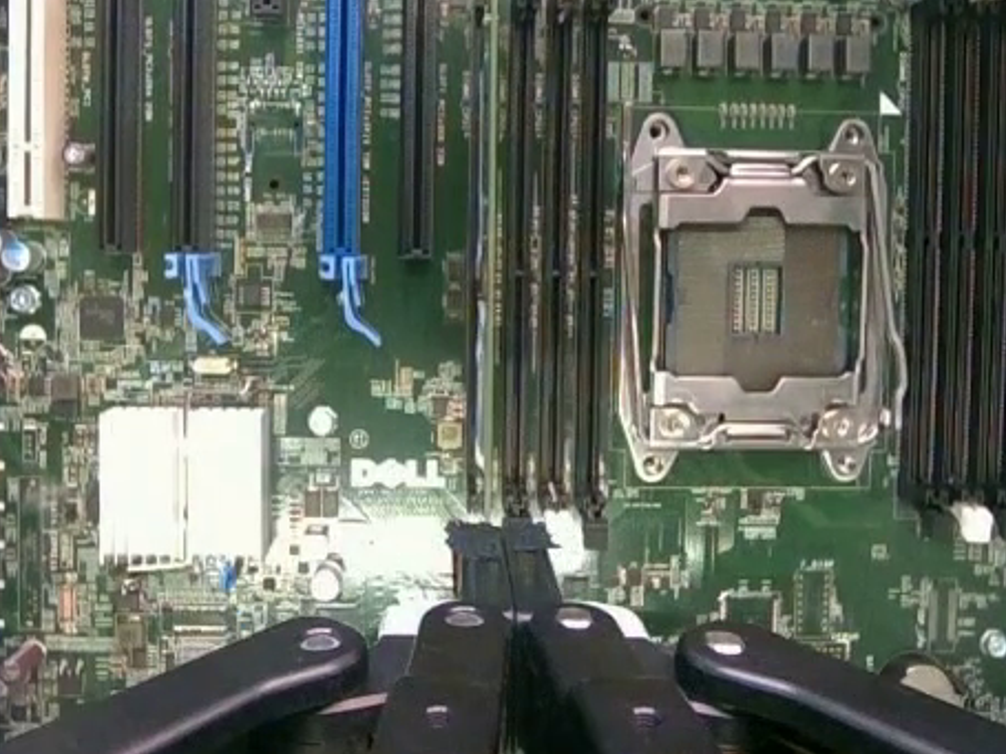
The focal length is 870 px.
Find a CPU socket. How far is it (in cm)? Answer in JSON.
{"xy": [759, 341], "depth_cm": 24.4}
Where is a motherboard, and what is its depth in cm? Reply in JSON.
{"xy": [547, 135], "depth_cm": 24.2}
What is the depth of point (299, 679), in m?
0.092
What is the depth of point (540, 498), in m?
0.242
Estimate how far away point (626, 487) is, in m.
0.247
